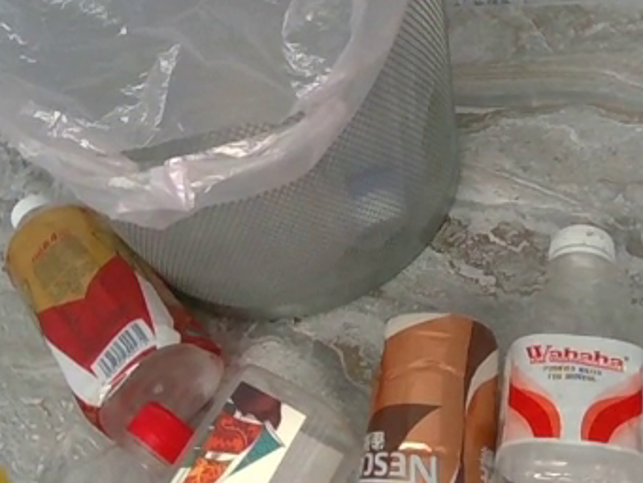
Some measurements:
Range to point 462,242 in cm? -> 42.3
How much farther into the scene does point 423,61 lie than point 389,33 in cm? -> 8.3
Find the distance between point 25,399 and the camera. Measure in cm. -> 44.2
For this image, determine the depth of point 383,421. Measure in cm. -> 31.1
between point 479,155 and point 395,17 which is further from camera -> point 479,155
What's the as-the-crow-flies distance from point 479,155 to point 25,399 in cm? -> 30.8
